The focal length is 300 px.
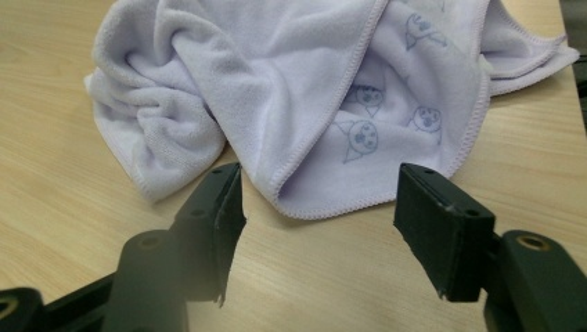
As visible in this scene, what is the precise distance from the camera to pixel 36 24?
39.4 centimetres

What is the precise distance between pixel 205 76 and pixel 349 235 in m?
0.137

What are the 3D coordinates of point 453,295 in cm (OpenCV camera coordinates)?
(3.8, 3.1, 7.1)

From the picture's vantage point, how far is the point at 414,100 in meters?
0.193

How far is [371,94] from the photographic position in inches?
8.16

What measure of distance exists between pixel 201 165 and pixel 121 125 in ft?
0.271

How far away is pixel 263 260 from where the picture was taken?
0.161m

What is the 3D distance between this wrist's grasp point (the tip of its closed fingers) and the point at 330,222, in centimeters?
6.6

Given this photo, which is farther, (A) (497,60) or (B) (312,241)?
(A) (497,60)

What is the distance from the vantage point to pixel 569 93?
0.703 ft

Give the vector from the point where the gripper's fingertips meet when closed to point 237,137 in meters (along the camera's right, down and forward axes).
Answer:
(-0.044, -0.024, 0.080)

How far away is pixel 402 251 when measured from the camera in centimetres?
15.6

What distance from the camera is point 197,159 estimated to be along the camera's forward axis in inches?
7.98

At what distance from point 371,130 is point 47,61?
352 millimetres

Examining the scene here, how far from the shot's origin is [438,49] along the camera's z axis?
6.82 inches

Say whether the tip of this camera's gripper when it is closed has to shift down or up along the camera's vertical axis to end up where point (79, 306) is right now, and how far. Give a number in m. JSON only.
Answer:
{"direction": "down", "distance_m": 0.021}

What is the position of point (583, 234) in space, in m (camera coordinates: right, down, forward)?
(0.147, 0.035, 0.152)

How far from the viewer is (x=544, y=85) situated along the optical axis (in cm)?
22.3

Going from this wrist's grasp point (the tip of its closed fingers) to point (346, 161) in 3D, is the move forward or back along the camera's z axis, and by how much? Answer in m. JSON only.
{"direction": "forward", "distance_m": 0.076}

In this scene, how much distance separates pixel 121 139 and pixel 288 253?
15.3 cm

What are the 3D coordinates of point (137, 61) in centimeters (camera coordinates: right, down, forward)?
(-11.7, -7.8, 22.5)

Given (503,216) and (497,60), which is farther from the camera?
(497,60)

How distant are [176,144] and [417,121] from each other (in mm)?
160

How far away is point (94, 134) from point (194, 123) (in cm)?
9.2
